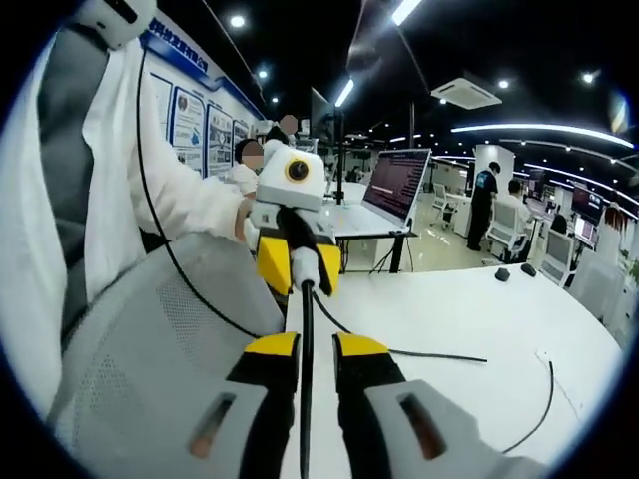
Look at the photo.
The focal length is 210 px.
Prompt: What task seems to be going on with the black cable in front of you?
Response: Handling the cable with two grippers

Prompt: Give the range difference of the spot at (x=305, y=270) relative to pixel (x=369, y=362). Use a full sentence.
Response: The camera's distance to the spot at (x=305, y=270) is greater than its distance to pixel (x=369, y=362) by 3.1 inches.

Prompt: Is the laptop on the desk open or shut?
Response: Open

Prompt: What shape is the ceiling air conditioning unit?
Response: Square

